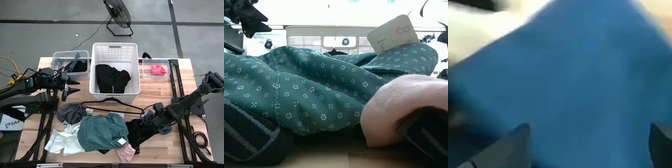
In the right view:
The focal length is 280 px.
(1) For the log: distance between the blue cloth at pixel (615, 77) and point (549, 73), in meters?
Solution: 0.036m
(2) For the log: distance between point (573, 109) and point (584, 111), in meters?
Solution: 0.007m
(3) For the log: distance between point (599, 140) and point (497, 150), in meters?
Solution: 0.091m
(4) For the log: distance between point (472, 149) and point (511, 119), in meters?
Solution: 0.028m
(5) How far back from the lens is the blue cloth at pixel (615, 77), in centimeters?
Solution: 15.3cm
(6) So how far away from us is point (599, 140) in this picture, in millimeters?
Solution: 159mm
